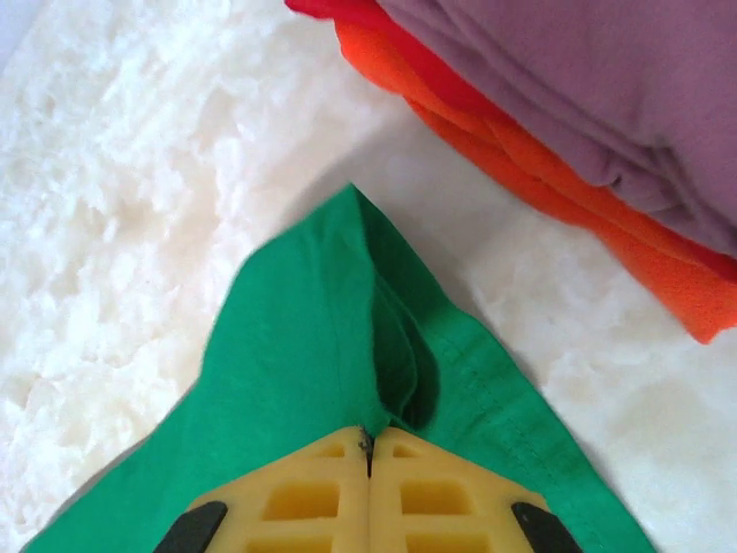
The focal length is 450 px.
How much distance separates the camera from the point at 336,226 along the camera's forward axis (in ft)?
0.609

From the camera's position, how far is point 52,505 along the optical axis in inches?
11.45

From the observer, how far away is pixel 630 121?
83 mm

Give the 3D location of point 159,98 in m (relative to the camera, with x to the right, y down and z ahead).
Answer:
(-0.127, -0.111, 0.272)

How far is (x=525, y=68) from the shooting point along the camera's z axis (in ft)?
0.333

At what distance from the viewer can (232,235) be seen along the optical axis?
0.768 feet

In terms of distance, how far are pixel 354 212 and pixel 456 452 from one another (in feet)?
0.322

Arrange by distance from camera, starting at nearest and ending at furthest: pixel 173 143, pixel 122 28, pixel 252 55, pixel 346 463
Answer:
pixel 346 463, pixel 252 55, pixel 173 143, pixel 122 28

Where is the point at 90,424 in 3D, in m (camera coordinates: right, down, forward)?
(-0.173, 0.089, 0.279)

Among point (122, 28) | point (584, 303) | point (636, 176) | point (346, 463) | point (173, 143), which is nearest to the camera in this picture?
point (346, 463)

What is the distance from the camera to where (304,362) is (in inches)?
7.82

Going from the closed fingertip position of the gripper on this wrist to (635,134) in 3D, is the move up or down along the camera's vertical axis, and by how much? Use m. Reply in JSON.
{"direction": "up", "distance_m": 0.063}

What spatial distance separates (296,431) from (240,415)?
33 mm

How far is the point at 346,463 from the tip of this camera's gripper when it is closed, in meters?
0.020

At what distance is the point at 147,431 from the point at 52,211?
0.180 meters

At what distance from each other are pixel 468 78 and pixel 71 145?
0.304m

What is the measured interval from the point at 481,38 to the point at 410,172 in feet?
0.276

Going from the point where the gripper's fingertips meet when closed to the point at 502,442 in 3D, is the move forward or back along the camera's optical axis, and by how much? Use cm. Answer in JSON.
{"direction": "forward", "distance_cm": 6.3}

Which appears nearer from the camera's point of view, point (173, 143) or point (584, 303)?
point (584, 303)

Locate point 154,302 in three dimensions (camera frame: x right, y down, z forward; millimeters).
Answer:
(-123, 12, 259)

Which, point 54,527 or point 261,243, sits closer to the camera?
point 261,243

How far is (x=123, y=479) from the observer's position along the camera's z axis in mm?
252

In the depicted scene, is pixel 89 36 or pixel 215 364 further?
pixel 89 36

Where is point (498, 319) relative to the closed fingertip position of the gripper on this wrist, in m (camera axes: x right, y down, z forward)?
(0.047, -0.021, 0.074)

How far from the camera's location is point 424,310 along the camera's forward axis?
0.171 meters

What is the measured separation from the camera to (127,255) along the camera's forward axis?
0.274 meters

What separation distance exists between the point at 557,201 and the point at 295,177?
0.123 metres
